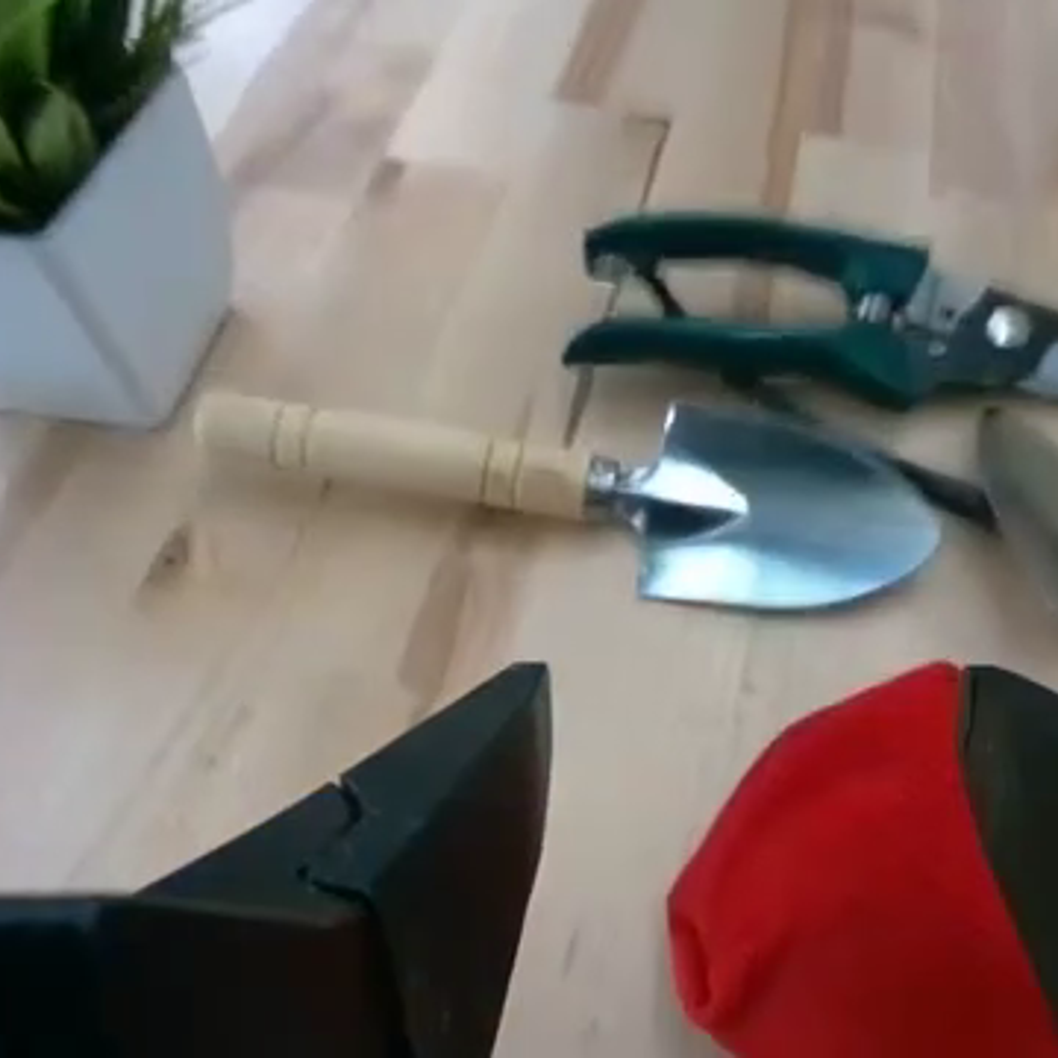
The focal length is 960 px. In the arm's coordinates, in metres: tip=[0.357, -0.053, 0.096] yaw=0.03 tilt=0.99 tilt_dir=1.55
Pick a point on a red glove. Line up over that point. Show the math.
Red glove: at (868, 880)
Spot straight below the gripper: (702, 886)
Error right in the image ≈ 0.026 m
Error up in the image ≈ -0.002 m
Image right, in the arm's axes = (cos(yaw), sin(yaw)) = (cos(0.03), sin(0.03)) = (1.000, 0.030)
Image up, in the arm's axes = (-sin(yaw), cos(yaw)) = (-0.030, 1.000)
Move = error right × image right + error up × image up = 0.026 × (1.000, 0.030) + (-0.002) × (-0.030, 1.000) = (0.026, -0.001) m
New position = tip + move = (0.357, -0.053) + (0.026, -0.001) = (0.383, -0.054) m
Distance to move = √(0.026² + (-0.001)²) = 0.026 m
Lined up to begin with (within 0.02 m)? 0.026 ≥ 0.02, so no
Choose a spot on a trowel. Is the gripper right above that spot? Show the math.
Trowel: at (695, 506)
Spot straight below the gripper: (702, 886)
Error right in the image ≈ 0.001 m
Error up in the image ≈ 0.093 m
Image right, in the arm's axes = (cos(yaw), sin(yaw)) = (cos(0.03), sin(0.03)) = (1.000, 0.030)
Image up, in the arm's axes = (-sin(yaw), cos(yaw)) = (-0.030, 1.000)
Move = error right × image right + error up × image up = 0.001 × (1.000, 0.030) + 0.093 × (-0.030, 1.000) = (-0.002, 0.093) m
New position = tip + move = (0.357, -0.053) + (-0.002, 0.093) = (0.355, 0.040) m
Distance to move = √((-0.002)² + 0.093²) = 0.093 m
Lined up (within 0.02 m)? 0.093 ≥ 0.02, so no
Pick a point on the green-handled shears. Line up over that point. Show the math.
Green-handled shears: at (880, 362)
Spot straight below the gripper: (702, 886)
Error right in the image ≈ 0.049 m
Error up in the image ≈ 0.136 m
Image right, in the arm's axes = (cos(yaw), sin(yaw)) = (cos(0.03), sin(0.03)) = (1.000, 0.030)
Image up, in the arm's axes = (-sin(yaw), cos(yaw)) = (-0.030, 1.000)
Move = error right × image right + error up × image up = 0.049 × (1.000, 0.030) + 0.136 × (-0.030, 1.000) = (0.045, 0.137) m
New position = tip + move = (0.357, -0.053) + (0.045, 0.137) = (0.402, 0.084) m
Distance to move = √(0.045² + 0.137²) = 0.144 m
Lined up to begin with (within 0.02 m)? 0.144 ≥ 0.02, so no
